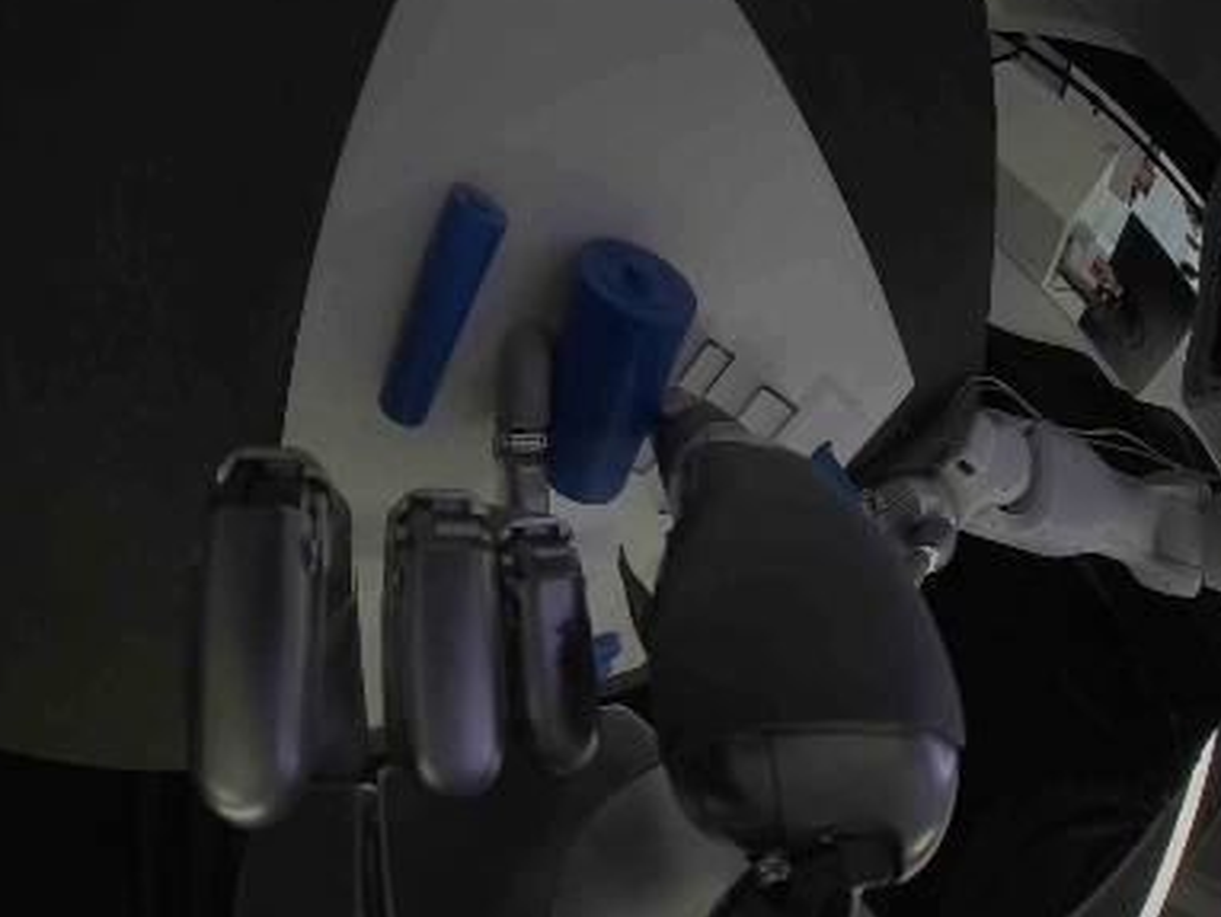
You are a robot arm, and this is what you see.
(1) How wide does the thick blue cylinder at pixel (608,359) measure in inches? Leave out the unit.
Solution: 1.1
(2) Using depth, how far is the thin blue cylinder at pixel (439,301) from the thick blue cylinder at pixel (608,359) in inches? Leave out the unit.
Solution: 1.7
